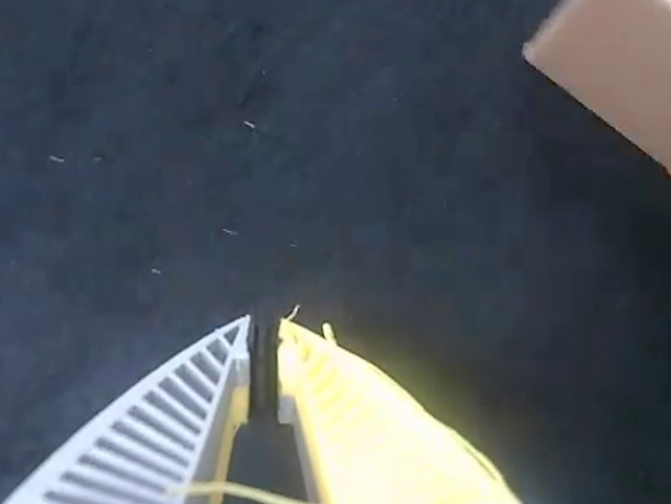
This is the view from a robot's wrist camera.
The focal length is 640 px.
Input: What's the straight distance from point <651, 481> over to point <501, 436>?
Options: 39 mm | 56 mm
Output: 39 mm
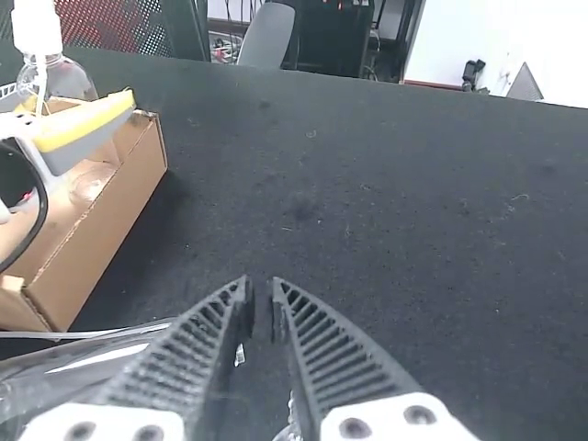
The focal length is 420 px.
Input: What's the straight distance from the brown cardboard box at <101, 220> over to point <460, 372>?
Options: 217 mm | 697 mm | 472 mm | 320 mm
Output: 217 mm
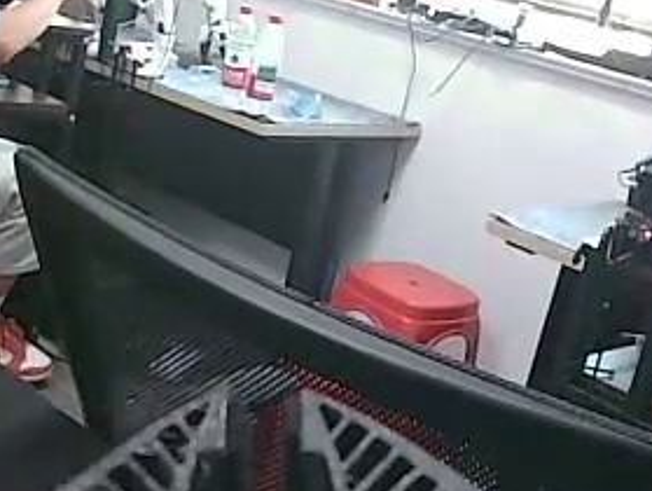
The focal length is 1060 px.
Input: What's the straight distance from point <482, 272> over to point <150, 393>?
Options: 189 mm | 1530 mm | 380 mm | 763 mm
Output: 1530 mm
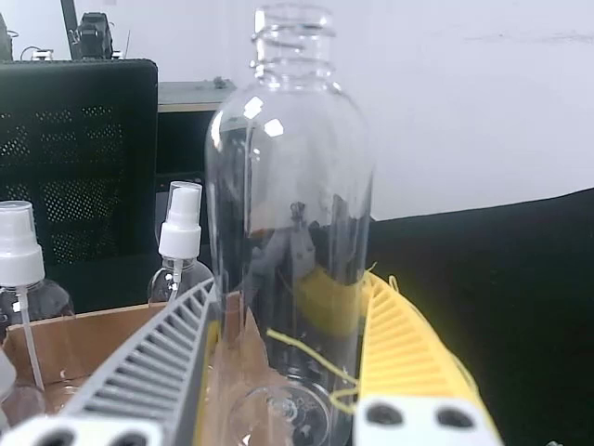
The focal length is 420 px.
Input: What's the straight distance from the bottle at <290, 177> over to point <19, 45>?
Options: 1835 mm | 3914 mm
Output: 1835 mm
